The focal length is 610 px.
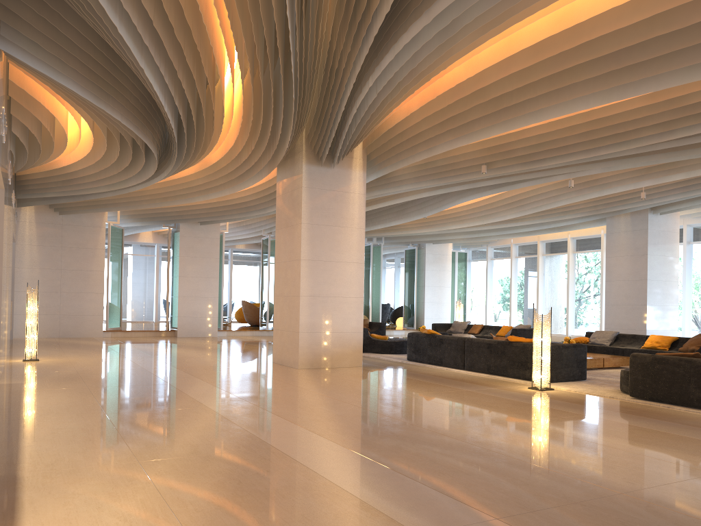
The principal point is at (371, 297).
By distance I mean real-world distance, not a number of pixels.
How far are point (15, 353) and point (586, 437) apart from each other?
37.1 ft

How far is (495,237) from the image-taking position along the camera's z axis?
21088mm

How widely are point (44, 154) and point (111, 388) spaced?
22.2 feet

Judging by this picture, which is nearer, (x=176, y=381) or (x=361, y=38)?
(x=361, y=38)

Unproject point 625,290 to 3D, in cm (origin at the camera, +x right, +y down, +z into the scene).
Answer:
(647, -19, 1548)

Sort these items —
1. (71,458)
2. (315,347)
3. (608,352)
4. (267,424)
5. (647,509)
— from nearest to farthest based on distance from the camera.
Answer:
1. (647,509)
2. (71,458)
3. (267,424)
4. (315,347)
5. (608,352)

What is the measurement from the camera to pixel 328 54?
7.31m

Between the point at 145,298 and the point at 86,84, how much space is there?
64.4 feet

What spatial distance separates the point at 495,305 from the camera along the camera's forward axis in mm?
23744

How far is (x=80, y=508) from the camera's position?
10.7ft

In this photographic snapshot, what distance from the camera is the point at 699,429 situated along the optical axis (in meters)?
5.79

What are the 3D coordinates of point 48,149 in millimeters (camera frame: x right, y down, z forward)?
(-6246, -2872, 11754)

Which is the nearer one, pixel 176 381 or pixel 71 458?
pixel 71 458

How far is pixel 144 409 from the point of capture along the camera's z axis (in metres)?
6.24

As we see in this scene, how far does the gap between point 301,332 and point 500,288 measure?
14507mm

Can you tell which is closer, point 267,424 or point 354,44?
point 267,424

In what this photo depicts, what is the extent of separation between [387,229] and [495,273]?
5628 mm

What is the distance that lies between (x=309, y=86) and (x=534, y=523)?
621 cm

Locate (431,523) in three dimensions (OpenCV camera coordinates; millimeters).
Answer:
(312, 1171, 3154)

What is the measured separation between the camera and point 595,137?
29.6 feet

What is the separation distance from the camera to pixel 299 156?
10551 mm

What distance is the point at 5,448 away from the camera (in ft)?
14.9

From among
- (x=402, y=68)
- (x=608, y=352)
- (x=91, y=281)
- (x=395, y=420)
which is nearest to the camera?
(x=395, y=420)
